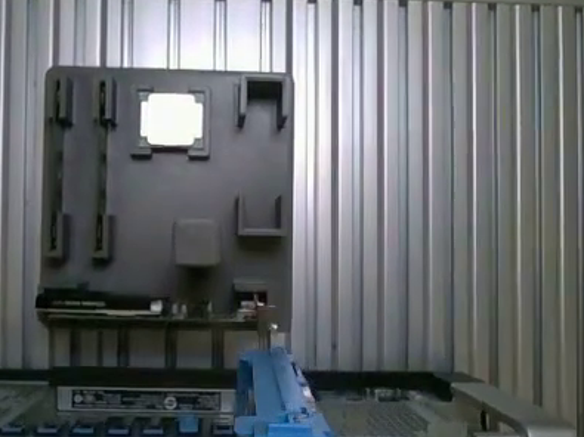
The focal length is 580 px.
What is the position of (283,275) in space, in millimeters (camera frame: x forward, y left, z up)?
(486, 8, -48)

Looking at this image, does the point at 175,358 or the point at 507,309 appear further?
the point at 507,309

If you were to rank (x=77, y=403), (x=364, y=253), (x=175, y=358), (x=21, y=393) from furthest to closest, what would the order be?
(x=364, y=253), (x=175, y=358), (x=77, y=403), (x=21, y=393)

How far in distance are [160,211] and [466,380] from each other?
10.90 inches

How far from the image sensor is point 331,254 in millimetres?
497

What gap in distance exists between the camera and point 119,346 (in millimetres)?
465

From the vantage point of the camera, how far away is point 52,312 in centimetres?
39.0

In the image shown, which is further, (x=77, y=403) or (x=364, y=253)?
(x=364, y=253)

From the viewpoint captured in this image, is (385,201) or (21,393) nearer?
(21,393)

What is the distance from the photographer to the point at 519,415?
0.36 metres

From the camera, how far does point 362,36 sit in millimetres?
520

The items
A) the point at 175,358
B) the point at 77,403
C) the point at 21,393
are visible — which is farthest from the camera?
the point at 175,358

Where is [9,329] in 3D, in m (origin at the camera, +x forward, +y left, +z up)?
(0.453, 0.230, -0.091)

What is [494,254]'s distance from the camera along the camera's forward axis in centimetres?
51.8

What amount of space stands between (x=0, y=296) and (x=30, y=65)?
19.4 cm

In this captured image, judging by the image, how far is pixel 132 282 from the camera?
1.510ft

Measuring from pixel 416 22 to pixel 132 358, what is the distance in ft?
1.24

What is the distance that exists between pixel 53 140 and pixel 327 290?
255 mm

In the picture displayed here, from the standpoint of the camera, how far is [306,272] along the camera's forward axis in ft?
1.62

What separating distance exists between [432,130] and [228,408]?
29.2cm

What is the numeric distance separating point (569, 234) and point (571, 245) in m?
0.01

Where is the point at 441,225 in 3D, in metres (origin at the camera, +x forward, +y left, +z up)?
(0.511, -0.127, -0.006)

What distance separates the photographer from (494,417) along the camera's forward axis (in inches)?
14.69
